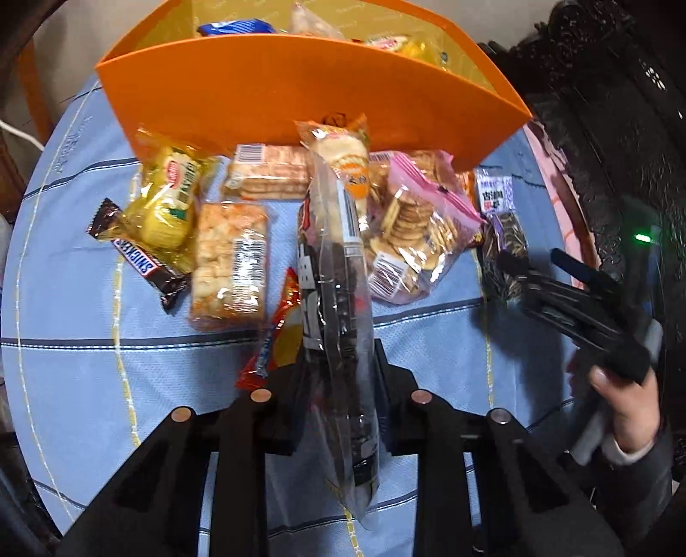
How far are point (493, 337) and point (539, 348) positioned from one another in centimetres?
9.2

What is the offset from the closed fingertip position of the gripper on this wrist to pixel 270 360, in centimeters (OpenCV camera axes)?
(-4.1, 1.0, 1.4)

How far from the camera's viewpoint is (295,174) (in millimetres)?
179

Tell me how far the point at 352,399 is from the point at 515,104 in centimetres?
26.2

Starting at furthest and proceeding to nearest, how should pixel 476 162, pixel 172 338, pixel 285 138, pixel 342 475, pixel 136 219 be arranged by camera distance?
pixel 476 162 > pixel 285 138 > pixel 172 338 > pixel 136 219 > pixel 342 475

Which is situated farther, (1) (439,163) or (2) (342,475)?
(1) (439,163)

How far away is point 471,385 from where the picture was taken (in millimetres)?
201

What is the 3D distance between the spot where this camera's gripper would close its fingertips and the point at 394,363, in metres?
0.074

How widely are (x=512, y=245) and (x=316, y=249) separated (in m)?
0.208

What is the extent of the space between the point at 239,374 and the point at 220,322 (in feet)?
0.129

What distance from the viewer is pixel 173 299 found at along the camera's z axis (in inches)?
5.79

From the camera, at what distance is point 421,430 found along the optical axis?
65 millimetres

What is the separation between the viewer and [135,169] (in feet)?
0.532

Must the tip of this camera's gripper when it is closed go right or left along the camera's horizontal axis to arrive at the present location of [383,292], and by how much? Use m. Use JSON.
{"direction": "right", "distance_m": 0.029}

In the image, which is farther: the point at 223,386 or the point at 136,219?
the point at 223,386

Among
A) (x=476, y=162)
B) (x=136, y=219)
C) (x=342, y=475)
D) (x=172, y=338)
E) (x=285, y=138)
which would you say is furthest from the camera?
(x=476, y=162)

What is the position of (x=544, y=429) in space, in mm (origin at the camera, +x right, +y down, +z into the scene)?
(256, 186, 217)

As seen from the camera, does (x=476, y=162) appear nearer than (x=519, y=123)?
No

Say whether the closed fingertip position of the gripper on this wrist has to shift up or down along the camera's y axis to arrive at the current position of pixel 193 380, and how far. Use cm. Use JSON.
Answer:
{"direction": "down", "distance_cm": 3.1}

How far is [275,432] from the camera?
64 mm

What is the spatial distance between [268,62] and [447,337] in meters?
0.236

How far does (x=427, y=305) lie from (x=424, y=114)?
150mm

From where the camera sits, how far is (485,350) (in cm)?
21.2

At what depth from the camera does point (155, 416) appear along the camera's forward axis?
13.2 centimetres

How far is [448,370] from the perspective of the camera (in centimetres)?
19.8

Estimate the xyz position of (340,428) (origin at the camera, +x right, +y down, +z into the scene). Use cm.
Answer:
(0.0, 5.5, 8.9)

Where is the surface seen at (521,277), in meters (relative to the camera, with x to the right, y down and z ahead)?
(0.133, -0.004, 0.161)
